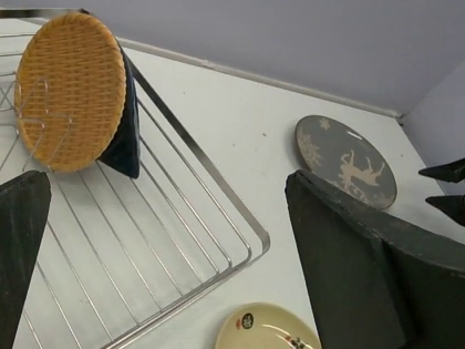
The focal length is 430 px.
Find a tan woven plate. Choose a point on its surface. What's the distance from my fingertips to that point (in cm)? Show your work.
Where the fingertips would meet: pixel (167, 176), depth ≈ 14.9 cm
Tan woven plate: pixel (69, 95), depth ≈ 48.1 cm
Forward = object depth - fingertip depth = 48.1 - 14.9 = 33.2 cm
Right of the fingertips ≈ -12.3 cm
Down from the fingertips ≈ -5.3 cm
Distance = sqrt(forward^2 + right^2 + down^2) = sqrt(33.2^2 + (-12.3)^2 + (-5.3)^2) = 35.8 cm
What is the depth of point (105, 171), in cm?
55.0
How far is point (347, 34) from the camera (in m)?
0.87
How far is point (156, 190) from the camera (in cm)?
56.5
